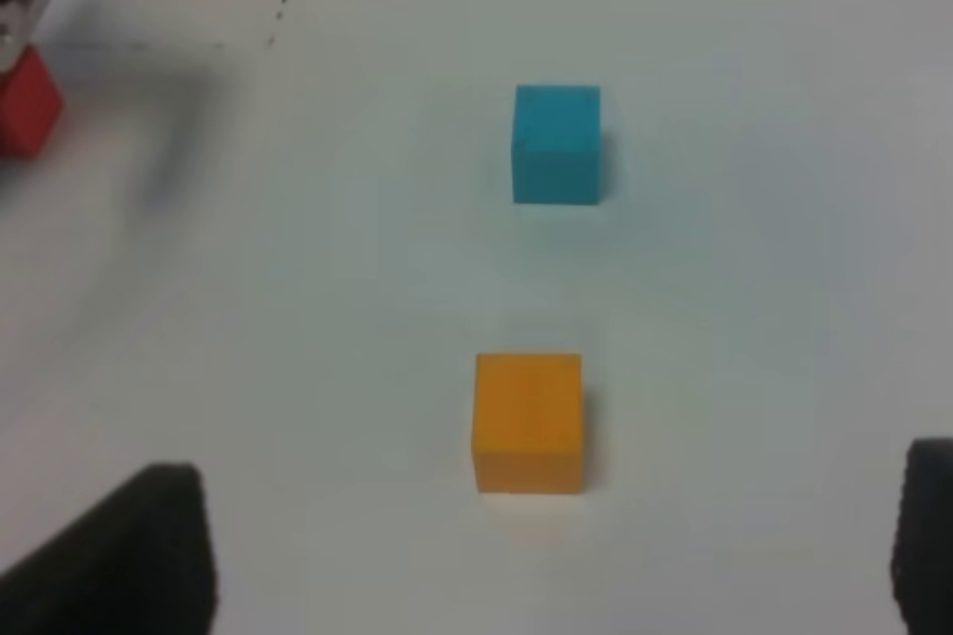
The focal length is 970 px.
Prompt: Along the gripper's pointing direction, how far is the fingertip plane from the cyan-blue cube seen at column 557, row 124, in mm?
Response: Approximately 283 millimeters.

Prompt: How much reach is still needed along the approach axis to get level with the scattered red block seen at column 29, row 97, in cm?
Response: Approximately 31.7 centimeters.

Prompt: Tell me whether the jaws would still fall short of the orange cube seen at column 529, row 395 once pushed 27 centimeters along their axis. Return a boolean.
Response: False

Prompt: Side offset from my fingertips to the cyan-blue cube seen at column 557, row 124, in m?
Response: Right 0.024 meters.

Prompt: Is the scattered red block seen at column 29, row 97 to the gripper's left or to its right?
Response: Left.

